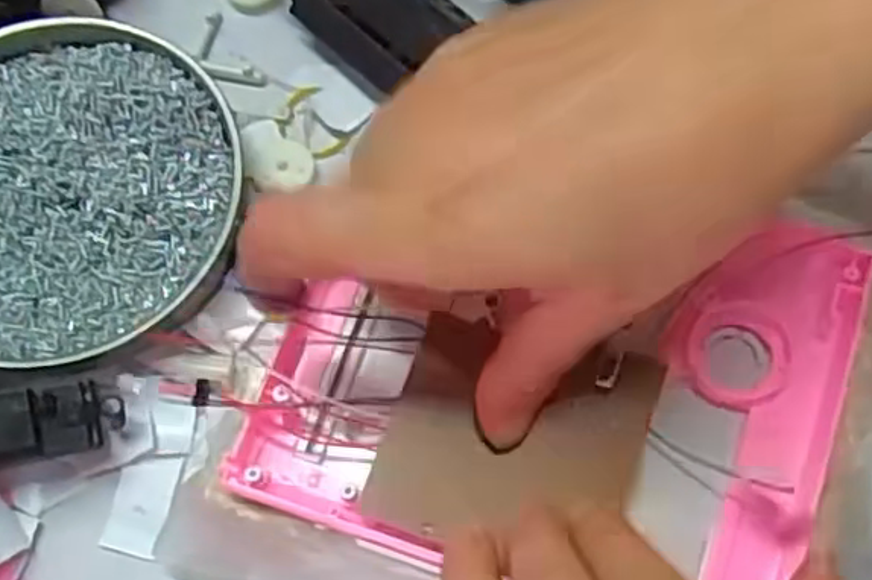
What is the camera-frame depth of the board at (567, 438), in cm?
27.3
